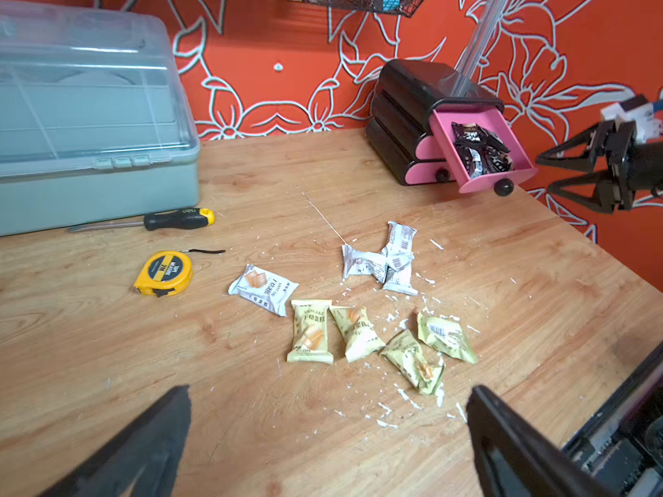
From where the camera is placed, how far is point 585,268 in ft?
1.79

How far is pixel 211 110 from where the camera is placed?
0.59 meters

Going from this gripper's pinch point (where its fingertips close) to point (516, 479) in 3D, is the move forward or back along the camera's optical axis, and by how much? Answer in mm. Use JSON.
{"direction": "back", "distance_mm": 27}

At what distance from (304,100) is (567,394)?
2.300 ft

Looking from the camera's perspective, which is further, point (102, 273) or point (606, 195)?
point (606, 195)

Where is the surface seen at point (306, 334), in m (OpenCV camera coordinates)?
(-0.030, 0.096, 0.336)

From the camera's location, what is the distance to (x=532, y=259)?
0.54 metres

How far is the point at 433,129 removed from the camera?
0.53m

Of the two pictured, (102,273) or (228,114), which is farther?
(228,114)

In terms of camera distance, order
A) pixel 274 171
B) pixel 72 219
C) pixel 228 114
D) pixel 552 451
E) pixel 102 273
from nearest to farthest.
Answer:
pixel 552 451 → pixel 102 273 → pixel 72 219 → pixel 274 171 → pixel 228 114

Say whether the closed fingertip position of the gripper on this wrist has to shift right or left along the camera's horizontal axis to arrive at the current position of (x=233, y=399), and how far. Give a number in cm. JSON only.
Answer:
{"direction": "left", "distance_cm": 10.3}

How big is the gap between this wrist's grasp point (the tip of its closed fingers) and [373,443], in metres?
0.25

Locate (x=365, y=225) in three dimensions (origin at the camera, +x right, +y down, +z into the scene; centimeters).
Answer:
(6.2, -4.0, 51.3)

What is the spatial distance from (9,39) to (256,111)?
41.1cm

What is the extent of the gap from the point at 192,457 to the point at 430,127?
22.92 inches

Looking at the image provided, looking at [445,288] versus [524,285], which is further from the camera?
[524,285]

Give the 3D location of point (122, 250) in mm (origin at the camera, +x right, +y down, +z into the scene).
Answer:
(-297, 2, 387)

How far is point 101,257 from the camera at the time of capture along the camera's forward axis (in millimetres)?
374

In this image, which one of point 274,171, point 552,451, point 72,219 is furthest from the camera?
point 274,171

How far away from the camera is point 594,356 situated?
1.374 ft

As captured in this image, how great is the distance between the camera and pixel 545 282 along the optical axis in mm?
501

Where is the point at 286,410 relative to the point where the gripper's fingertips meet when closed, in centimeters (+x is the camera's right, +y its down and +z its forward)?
(-4.7, 11.4, 20.5)

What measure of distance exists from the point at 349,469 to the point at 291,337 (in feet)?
0.46

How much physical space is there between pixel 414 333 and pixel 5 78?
52.5 centimetres

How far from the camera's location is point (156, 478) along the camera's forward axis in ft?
0.27

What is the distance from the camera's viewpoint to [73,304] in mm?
328

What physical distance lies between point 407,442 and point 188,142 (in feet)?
1.45
